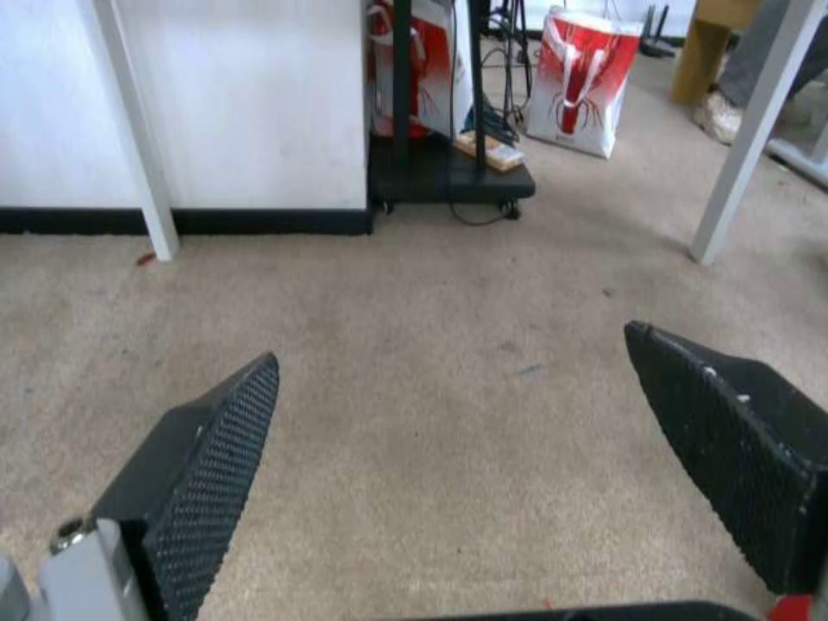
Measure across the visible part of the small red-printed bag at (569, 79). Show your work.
Real span ≈ 28.3 cm
Edges: (534, 72), (624, 91)
Span in pixels = sqrt((624 - 534)^2 + (91 - 72)^2) = 92 px
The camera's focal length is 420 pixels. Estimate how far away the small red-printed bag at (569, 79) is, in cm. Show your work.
Depth = focal length * real span / span in pixels = 420 * 28.3 / 92 = 129.2 cm
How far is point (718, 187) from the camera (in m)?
0.915
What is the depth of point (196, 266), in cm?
86.1
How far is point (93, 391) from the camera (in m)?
0.633
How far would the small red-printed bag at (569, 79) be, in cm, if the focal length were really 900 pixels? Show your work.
Depth = focal length * real span / span in pixels = 900 * 28.3 / 92 = 276.8 cm
